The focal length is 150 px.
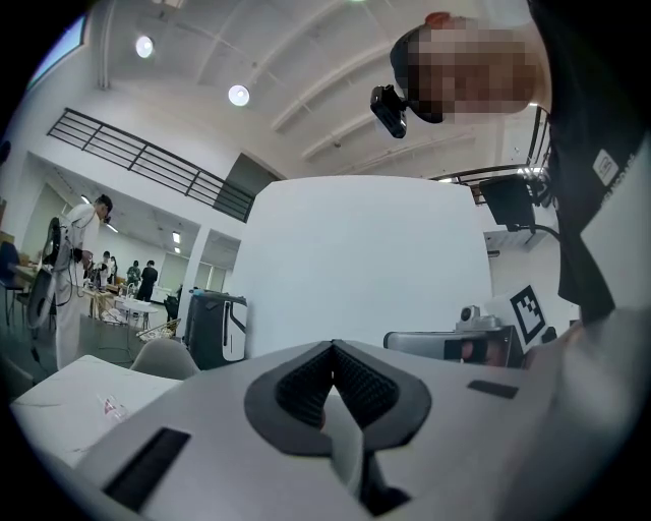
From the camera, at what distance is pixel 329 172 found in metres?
5.083

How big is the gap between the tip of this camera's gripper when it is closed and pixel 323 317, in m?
1.211

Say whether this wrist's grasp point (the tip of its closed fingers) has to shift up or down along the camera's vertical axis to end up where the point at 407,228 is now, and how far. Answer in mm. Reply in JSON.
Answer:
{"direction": "up", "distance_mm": 301}

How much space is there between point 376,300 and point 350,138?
15.503ft

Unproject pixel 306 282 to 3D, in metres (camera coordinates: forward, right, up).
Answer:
(1.487, -0.196, -0.192)

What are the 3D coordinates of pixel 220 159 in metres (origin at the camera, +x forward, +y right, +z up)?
(2.879, -2.611, 2.553)

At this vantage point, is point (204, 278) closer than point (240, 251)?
No

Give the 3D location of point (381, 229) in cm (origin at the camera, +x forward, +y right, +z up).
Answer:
(113.5, 43.0, 26.1)

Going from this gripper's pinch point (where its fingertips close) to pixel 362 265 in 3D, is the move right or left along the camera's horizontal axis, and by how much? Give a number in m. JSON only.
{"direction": "right", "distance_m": 0.270}

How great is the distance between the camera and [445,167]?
12.380ft

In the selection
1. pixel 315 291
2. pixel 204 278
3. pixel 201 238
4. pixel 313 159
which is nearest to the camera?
pixel 315 291

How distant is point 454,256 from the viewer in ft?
2.518

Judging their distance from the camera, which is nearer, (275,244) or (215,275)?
(275,244)

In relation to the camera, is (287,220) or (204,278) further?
(204,278)

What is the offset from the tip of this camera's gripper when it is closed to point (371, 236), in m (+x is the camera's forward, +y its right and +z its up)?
(1.066, 0.350, 0.263)

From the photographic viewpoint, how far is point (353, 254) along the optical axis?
1241mm

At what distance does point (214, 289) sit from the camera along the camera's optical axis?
20.891 ft

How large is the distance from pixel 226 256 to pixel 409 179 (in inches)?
240.14

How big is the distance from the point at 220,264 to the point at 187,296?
4620 millimetres

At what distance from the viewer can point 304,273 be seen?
5.080ft

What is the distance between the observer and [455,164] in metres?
3.517

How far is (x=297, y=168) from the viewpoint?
14.713 feet

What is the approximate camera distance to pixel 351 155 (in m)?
4.259

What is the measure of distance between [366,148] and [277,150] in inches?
106.73

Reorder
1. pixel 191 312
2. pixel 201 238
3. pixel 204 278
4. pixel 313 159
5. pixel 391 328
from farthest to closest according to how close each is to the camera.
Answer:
pixel 204 278, pixel 313 159, pixel 201 238, pixel 191 312, pixel 391 328

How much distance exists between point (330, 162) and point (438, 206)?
15.950ft

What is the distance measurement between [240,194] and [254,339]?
3348 mm
